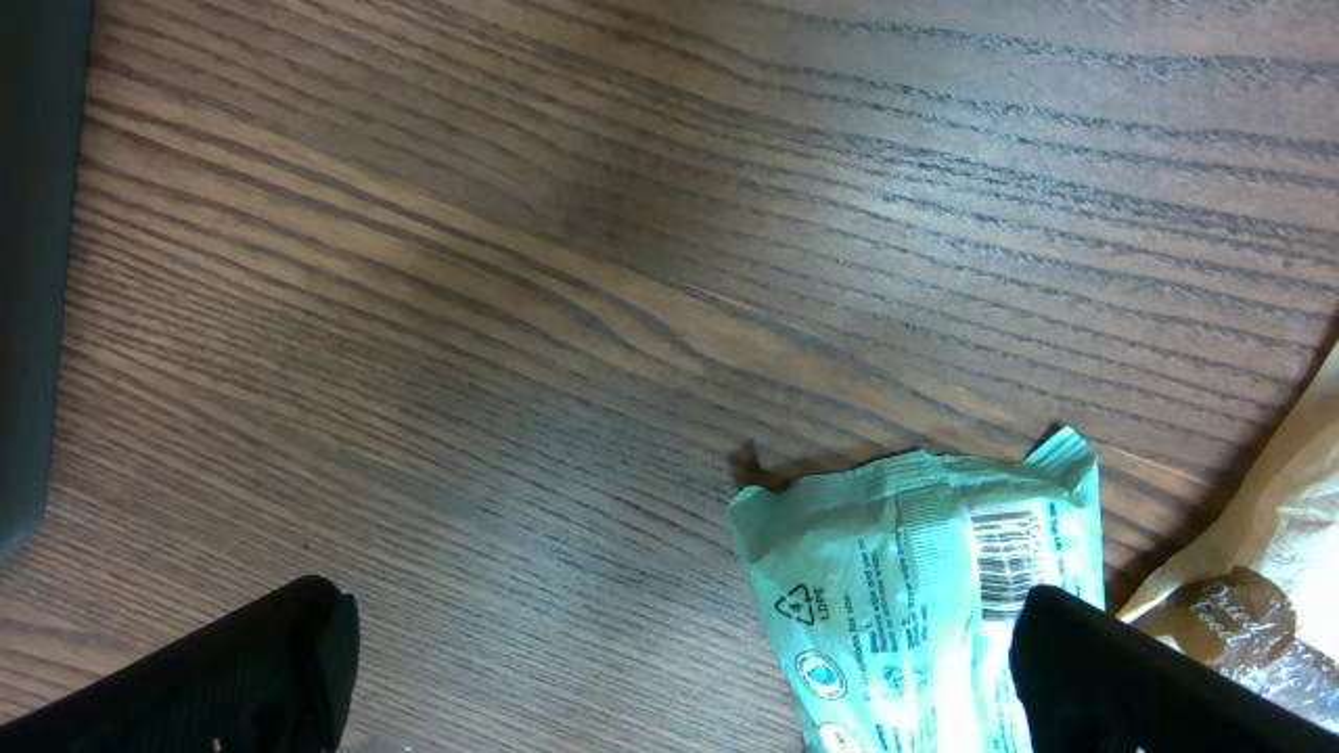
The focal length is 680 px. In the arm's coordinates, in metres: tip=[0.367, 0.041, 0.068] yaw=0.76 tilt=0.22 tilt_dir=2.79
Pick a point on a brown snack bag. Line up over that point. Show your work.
Brown snack bag: at (1239, 599)
Spot straight below the gripper: (697, 438)
Gap right in the picture: about 0.117 m
Gap up in the picture: about -0.024 m
Picture right, in the arm's axes = (cos(yaw), sin(yaw)) = (cos(0.76), sin(0.76)) = (0.725, 0.689)
Picture up, in the arm's axes = (-sin(yaw), cos(yaw)) = (-0.689, 0.725)
Move = gap right * picture right + gap up * picture up = 0.117 * (0.725, 0.689) + (-0.024) * (-0.689, 0.725) = (0.101, 0.063) m
Goal = tip + move = (0.367, 0.041) + (0.101, 0.063) = (0.468, 0.104) m
Distance to move = sqrt(0.101^2 + 0.063^2) = 0.119 m
Lined up before the move (within 0.02 m)? 0.119 >= 0.02, so no
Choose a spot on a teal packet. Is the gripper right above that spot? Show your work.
Teal packet: at (900, 551)
Spot straight below the gripper: (697, 438)
Gap right in the picture: about 0.045 m
Gap up in the picture: about -0.017 m
Picture right, in the arm's axes = (cos(yaw), sin(yaw)) = (cos(0.76), sin(0.76)) = (0.725, 0.689)
Picture up, in the arm's axes = (-sin(yaw), cos(yaw)) = (-0.689, 0.725)
Move = gap right * picture right + gap up * picture up = 0.045 * (0.725, 0.689) + (-0.017) * (-0.689, 0.725) = (0.044, 0.019) m
Goal = tip + move = (0.367, 0.041) + (0.044, 0.019) = (0.411, 0.060) m
Distance to move = sqrt(0.044^2 + 0.019^2) = 0.048 m
Lined up (within 0.02 m)? 0.048 >= 0.02, so no
